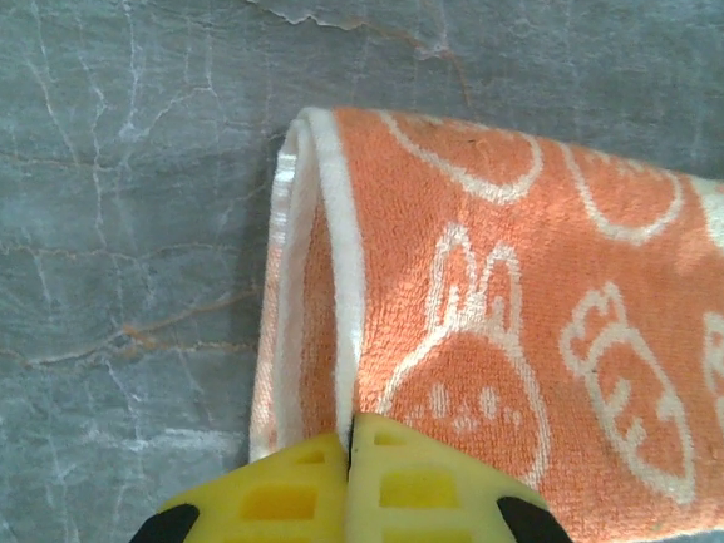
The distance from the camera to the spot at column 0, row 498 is 0.130 m.
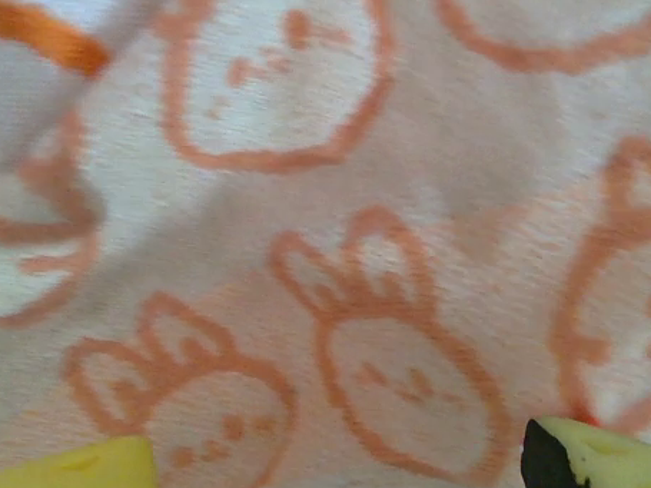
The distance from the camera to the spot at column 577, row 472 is 0.073 m.
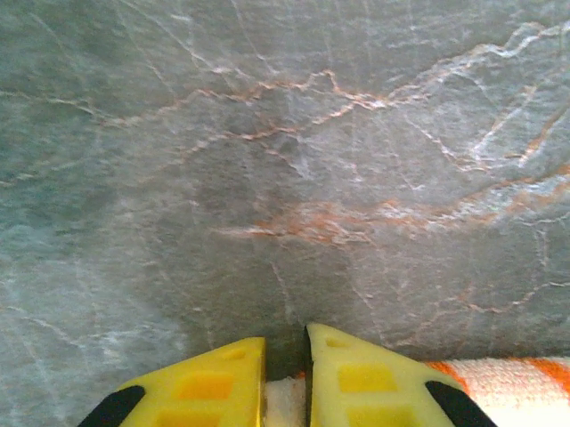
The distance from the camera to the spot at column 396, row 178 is 0.088 m.
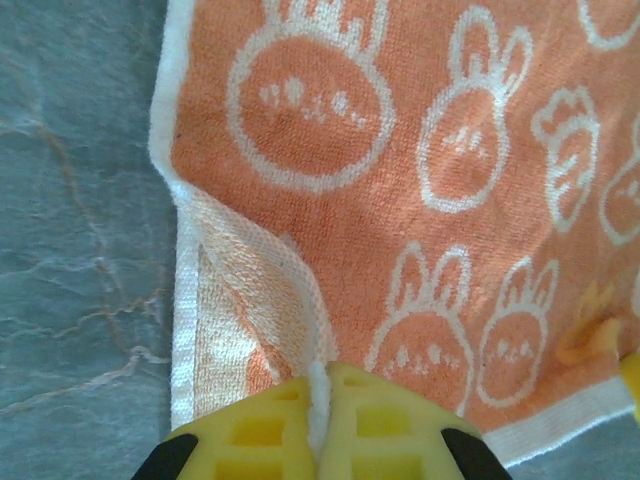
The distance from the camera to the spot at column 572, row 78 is 0.153 m.
